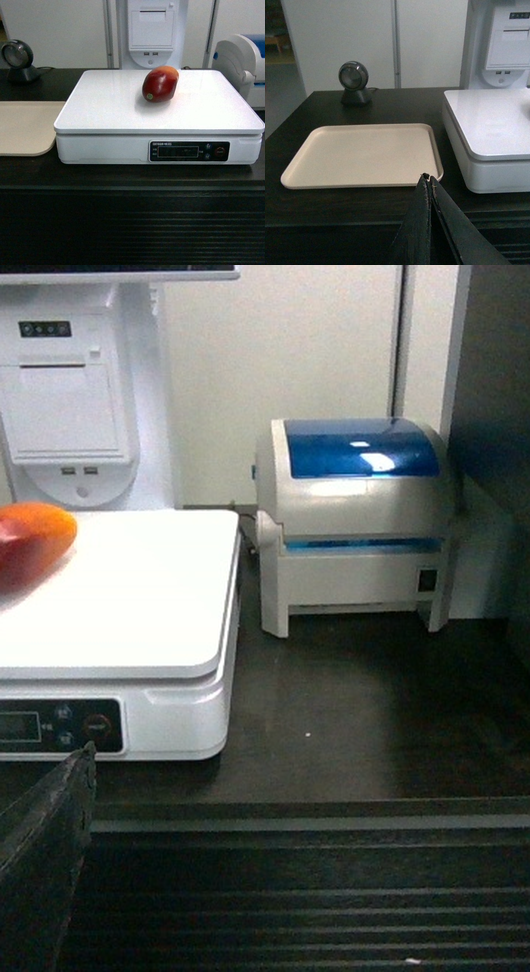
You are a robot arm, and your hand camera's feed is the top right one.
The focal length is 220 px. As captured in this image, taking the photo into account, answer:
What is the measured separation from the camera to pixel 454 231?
6.7cm

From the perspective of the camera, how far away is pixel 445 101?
534 mm

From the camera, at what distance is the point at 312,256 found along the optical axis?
1.227 feet

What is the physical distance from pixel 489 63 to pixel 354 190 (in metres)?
0.448

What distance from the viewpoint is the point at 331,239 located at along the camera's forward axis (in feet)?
1.170

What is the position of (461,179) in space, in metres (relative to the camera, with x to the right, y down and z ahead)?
(0.116, 0.085, 0.400)

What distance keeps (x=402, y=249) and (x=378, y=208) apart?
12.36 inches

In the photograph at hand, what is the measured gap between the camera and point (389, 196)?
38.1 centimetres

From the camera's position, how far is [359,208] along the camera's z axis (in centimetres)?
36.3

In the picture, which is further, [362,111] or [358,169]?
[362,111]

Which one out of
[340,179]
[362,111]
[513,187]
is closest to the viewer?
[513,187]

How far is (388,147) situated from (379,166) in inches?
2.76

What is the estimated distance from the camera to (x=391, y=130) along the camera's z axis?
1.868ft

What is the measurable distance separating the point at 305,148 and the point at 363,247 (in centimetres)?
26.4

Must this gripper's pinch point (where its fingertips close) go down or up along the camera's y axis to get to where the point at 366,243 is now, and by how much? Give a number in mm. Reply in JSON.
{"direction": "down", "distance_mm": 157}

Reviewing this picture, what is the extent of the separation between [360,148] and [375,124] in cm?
10.0

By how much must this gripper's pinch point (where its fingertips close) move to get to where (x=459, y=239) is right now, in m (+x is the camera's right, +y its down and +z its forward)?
(0.005, 0.007, -0.036)

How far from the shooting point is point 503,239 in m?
0.355

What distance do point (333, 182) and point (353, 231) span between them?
104mm

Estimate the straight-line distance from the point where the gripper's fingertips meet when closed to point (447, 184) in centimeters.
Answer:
31.0

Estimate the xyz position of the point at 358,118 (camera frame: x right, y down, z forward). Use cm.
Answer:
(-11.1, -4.1, 64.9)

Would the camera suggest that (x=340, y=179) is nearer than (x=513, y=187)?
No

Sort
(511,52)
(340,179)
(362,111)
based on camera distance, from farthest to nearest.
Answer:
(362,111)
(511,52)
(340,179)

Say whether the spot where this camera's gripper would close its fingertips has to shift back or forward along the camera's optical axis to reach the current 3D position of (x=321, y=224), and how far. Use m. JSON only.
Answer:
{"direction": "forward", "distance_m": 0.244}

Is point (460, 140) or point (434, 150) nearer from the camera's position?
point (460, 140)

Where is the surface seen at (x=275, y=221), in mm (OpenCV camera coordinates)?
(-192, 139, 353)

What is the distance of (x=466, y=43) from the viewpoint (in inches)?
24.12
